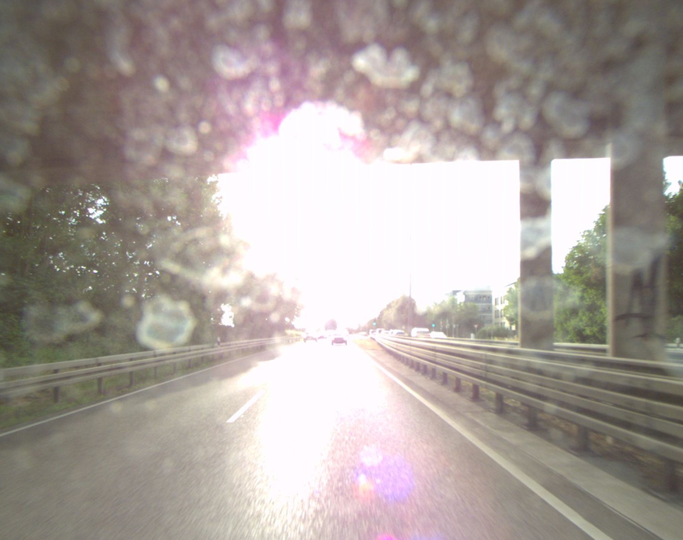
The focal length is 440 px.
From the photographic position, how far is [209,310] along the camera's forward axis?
36.3m

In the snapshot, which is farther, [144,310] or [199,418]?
[144,310]

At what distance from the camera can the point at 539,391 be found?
17.9ft

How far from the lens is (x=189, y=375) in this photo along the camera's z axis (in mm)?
16239

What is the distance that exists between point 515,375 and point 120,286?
76.9 feet

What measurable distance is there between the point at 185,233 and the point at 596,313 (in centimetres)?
3183

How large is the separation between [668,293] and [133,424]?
8.48m

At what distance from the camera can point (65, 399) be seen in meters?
12.9

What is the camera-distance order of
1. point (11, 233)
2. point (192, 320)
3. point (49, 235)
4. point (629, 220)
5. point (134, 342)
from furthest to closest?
point (192, 320), point (134, 342), point (11, 233), point (49, 235), point (629, 220)

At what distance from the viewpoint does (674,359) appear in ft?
17.0

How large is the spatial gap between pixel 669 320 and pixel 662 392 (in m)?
1.83

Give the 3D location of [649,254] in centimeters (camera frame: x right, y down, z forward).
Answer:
(352, -14, 526)

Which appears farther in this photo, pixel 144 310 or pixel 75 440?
pixel 144 310

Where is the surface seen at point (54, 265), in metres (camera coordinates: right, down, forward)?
(-11.99, -0.11, 18.34)

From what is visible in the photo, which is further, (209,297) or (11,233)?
(209,297)

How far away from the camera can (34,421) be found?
882 cm

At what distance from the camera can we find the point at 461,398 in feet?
32.6

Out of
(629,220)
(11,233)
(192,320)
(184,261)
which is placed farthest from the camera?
(192,320)

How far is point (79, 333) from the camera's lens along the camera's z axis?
61.7 feet

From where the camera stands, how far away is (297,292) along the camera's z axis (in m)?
62.4

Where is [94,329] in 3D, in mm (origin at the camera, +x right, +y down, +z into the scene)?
(-11417, 2794, 19906)

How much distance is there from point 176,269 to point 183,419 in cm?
2343

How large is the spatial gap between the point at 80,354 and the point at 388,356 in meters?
15.2
